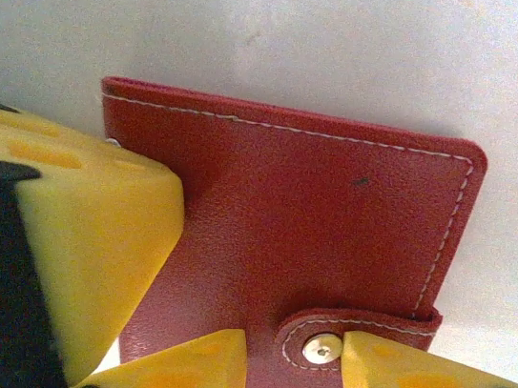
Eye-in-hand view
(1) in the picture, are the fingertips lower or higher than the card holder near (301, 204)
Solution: Lower.
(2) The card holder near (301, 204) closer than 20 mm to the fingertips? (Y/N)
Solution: N.
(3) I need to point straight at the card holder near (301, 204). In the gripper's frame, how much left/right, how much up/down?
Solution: Right by 1 mm / up by 37 mm.
